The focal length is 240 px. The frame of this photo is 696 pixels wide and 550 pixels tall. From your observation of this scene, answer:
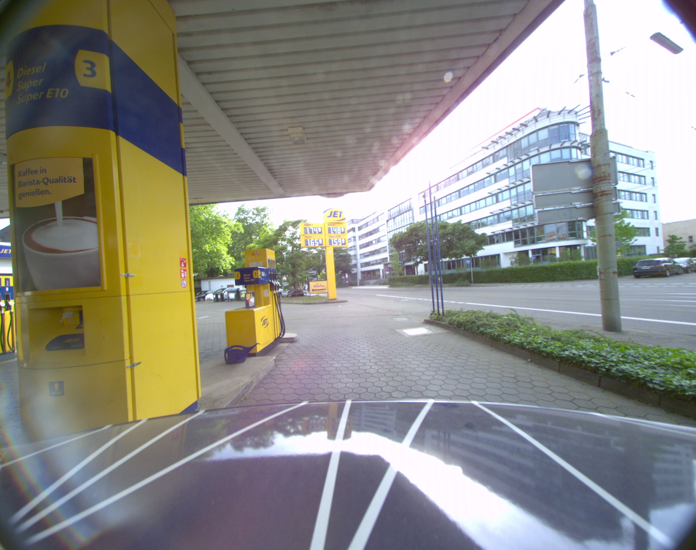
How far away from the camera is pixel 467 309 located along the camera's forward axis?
12.5 meters

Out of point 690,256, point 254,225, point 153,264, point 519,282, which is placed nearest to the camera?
point 153,264

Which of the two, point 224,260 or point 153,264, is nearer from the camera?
point 153,264

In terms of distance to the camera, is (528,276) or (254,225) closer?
(528,276)

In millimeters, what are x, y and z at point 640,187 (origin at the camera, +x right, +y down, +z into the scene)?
(51445, -15926, 43228)

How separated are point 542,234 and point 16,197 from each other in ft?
139

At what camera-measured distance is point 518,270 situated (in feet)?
88.6

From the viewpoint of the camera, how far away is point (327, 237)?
2085 centimetres

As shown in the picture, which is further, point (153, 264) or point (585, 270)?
point (585, 270)

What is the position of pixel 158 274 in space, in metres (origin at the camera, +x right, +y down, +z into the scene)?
(-1.85, -0.03, 2.36)

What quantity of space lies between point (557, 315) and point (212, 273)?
7002 centimetres

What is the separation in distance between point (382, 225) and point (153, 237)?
68.8 m

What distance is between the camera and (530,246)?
110ft

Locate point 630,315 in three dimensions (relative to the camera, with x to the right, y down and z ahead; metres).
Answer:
(9.60, 1.31, 8.36)

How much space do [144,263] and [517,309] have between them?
13557 millimetres

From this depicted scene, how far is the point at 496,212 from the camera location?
37.6 meters

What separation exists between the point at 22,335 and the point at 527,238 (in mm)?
42204

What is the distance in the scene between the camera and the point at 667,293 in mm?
12532

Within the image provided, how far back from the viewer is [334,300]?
20355 mm

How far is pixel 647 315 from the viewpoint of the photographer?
8.15 metres

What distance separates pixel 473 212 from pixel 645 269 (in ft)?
76.0

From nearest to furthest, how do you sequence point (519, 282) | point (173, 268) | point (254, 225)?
1. point (173, 268)
2. point (519, 282)
3. point (254, 225)

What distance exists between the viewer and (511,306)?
12.5m
